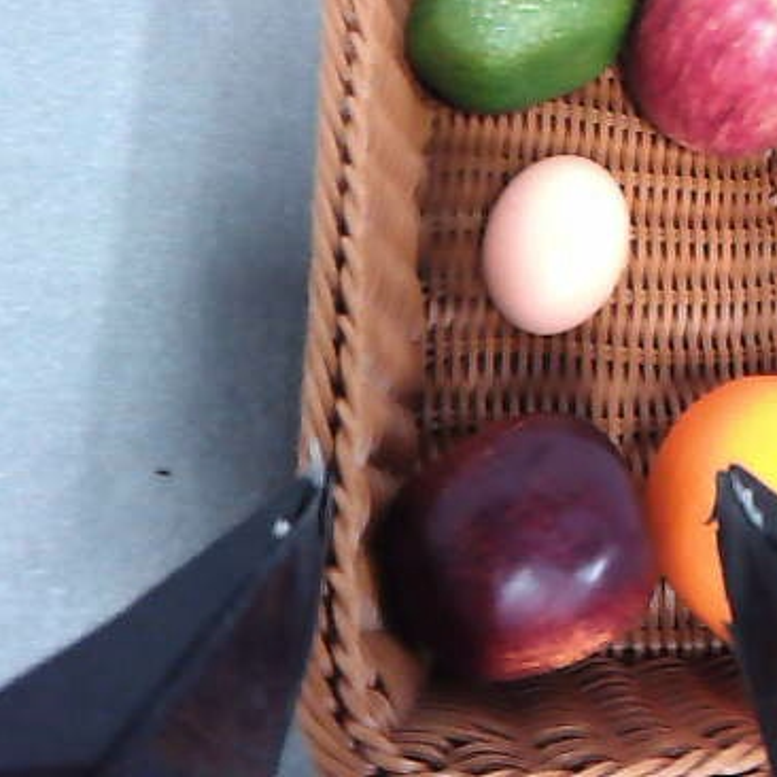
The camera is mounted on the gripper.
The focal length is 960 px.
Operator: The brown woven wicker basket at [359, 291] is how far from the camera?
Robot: 24.4cm
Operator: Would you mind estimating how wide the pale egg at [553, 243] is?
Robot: 4.4cm
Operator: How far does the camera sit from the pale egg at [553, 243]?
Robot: 28.2cm
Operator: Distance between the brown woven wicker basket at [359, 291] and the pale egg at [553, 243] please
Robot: 6.4cm
